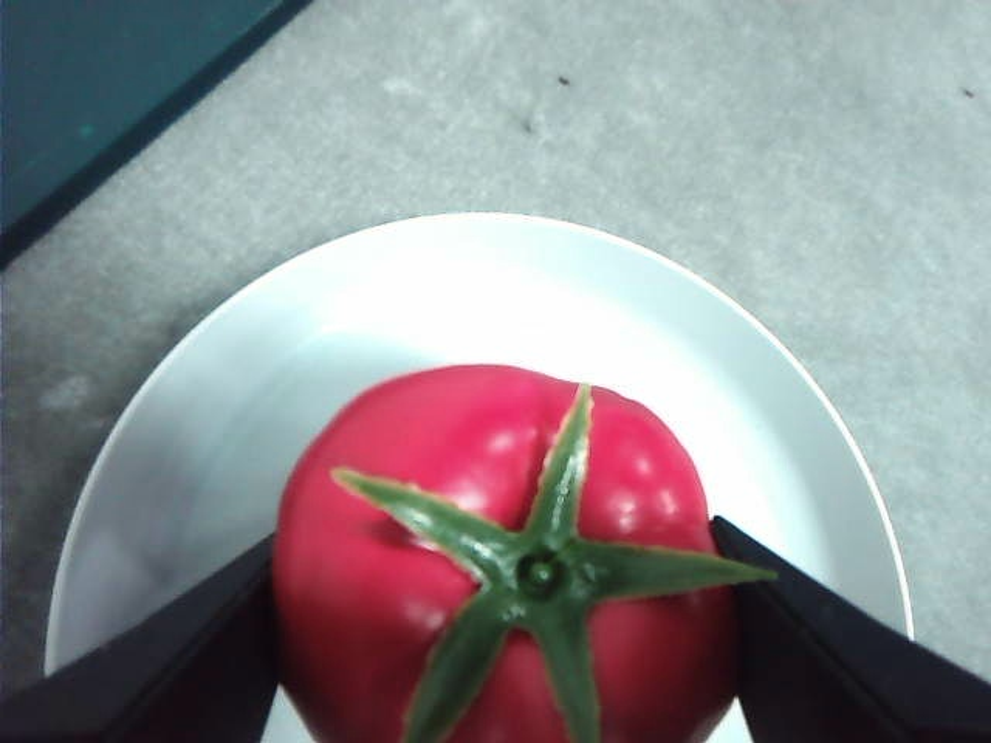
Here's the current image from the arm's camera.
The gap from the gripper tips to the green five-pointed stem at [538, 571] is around 2 cm.
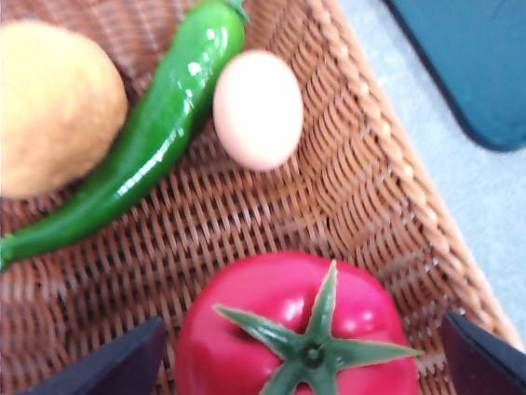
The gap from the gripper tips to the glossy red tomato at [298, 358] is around 1 cm.
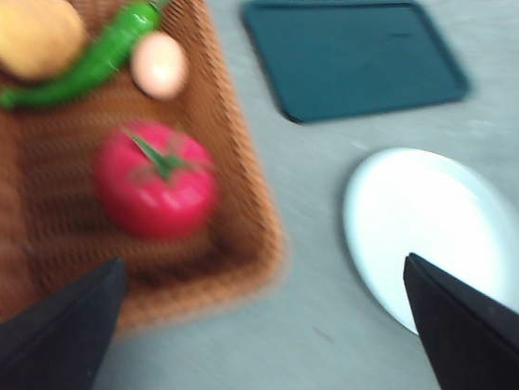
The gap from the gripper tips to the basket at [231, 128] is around 22 cm.
